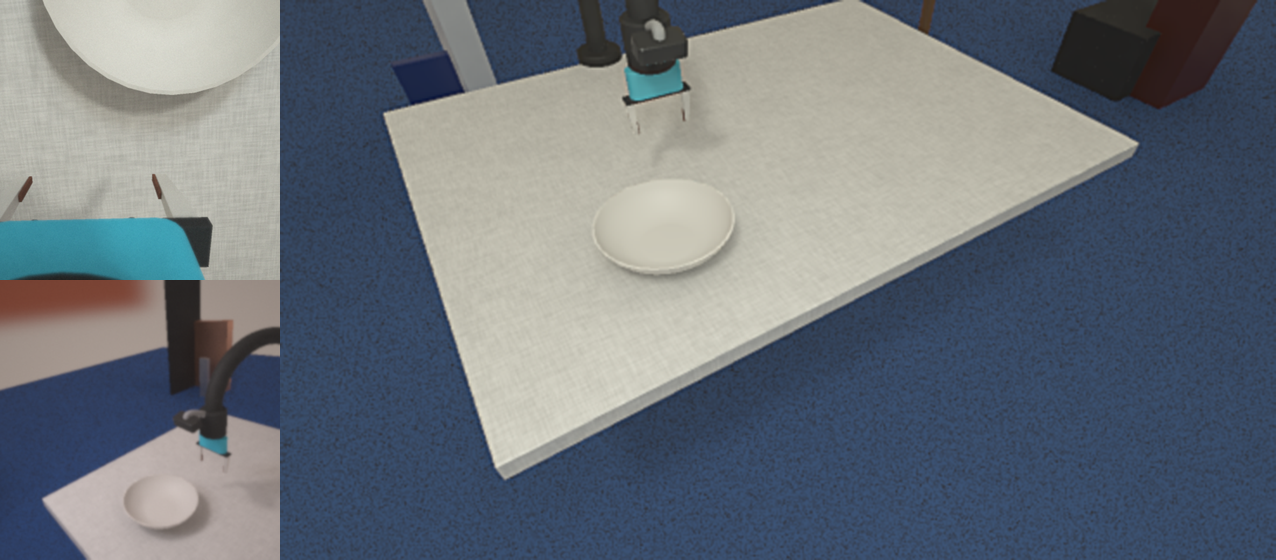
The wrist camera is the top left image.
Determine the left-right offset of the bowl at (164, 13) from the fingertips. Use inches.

Something like 2.2 inches right.

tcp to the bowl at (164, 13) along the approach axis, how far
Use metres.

The bowl at (164, 13): 0.092 metres.

